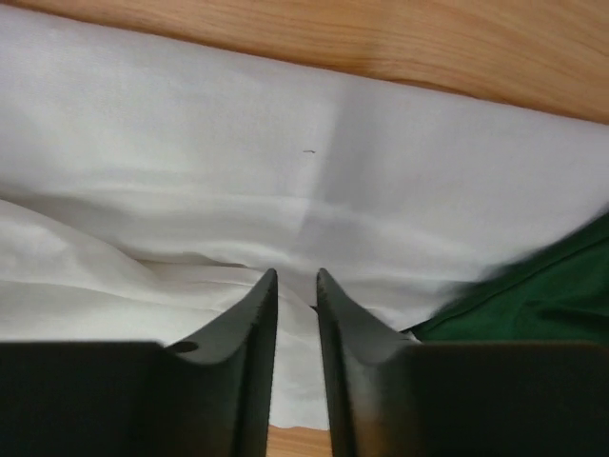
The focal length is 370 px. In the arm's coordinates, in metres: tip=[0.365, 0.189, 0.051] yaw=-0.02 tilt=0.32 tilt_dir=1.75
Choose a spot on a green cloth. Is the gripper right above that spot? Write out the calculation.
Green cloth: at (550, 295)
Where the gripper would land: (302, 238)
Gap right in the picture ≈ 0.118 m
Gap up in the picture ≈ -0.022 m
Picture right, in the arm's axes = (cos(yaw), sin(yaw)) = (cos(-0.02), sin(-0.02)) = (1.000, -0.020)
Picture up, in the arm's axes = (-sin(yaw), cos(yaw)) = (0.020, 1.000)
Move = gap right * picture right + gap up * picture up = 0.118 * (1.000, -0.020) + (-0.022) * (0.020, 1.000) = (0.118, -0.024) m
Target = tip + move = (0.365, 0.189) + (0.118, -0.024) = (0.483, 0.165) m
Length of the move = sqrt(0.118^2 + (-0.024)^2) = 0.120 m
Lined up (within 0.02 m)? 0.120 >= 0.02, so no
